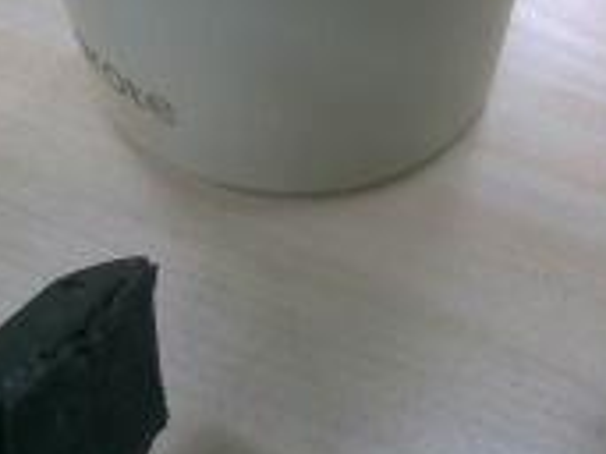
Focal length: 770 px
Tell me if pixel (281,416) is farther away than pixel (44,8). No
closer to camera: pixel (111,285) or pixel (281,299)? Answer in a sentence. The nearer one is pixel (111,285).
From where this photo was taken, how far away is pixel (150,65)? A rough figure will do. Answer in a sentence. Pixel (150,65) sits about 12 cm away.
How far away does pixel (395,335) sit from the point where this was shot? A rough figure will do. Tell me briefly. Roughly 12 cm.
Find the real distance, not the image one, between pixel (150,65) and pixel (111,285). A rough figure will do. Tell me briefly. Roughly 4 cm.
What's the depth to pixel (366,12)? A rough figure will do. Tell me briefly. Depth: 10 cm.
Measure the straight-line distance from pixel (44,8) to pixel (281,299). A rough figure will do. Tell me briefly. Somewhere around 8 cm.
